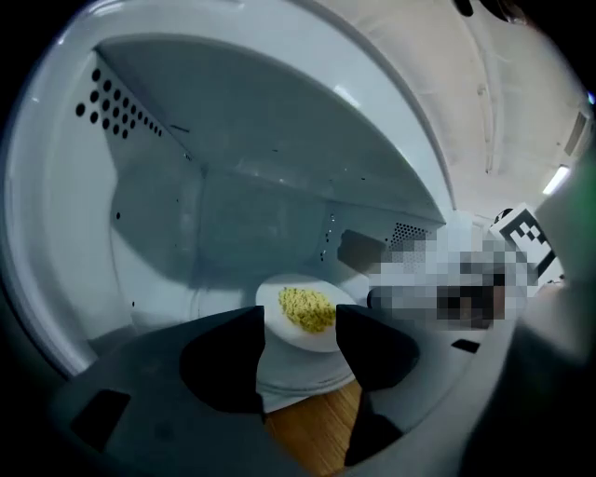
The spot at pixel 273,150 lies at roughly 13.8 centimetres from the camera.
Comparing how far the spot at pixel 169,256 and the spot at pixel 420,245 are from the camera, the farther is the spot at pixel 420,245.
The distance between the lens and the spot at pixel 348,141 is 9.9 centimetres.
The Euclidean distance from the spot at pixel 273,150 to the spot at pixel 375,194 measures 15.2 centimetres.
Judging by eye, the spot at pixel 375,194 is 18.9 centimetres from the camera.
The depth at the spot at pixel 202,279 is 19.6 centimetres.
